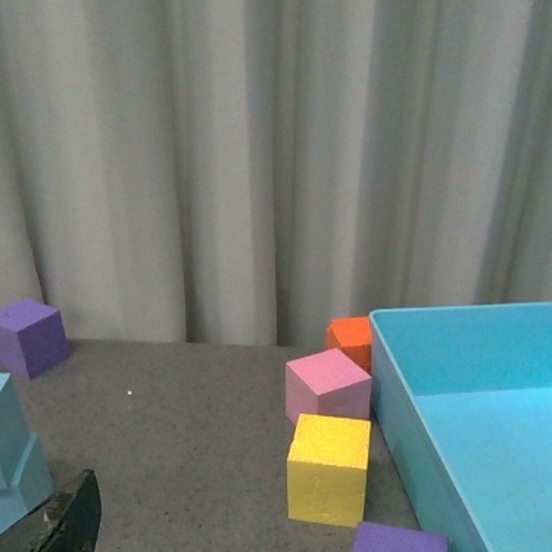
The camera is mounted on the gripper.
**Question:** Out of the turquoise bin at (504, 402) and the pink cube at (327, 384), which is closer in? Use a full sentence.
**Answer:** Comparing the turquoise bin at (504, 402) and the pink cube at (327, 384), the smaller distance from the camera belongs to the pink cube.

**Question:** How wide is the yellow cube at (327, 464), for grasping purposes? Tell me briefly.
**Answer:** The yellow cube at (327, 464) is approximately 2.2 inches in width.

**Question:** Please, the length of the yellow cube at (327, 464)? Use a full sentence.
**Answer:** The object referred to as the yellow cube at (327, 464) is roughly 3.2 inches long.

**Question:** Range to the yellow cube at (327, 464)? Use a full sentence.
**Answer:** In camera coordinates, the yellow cube at (327, 464) has a depth of 16.4 inches.

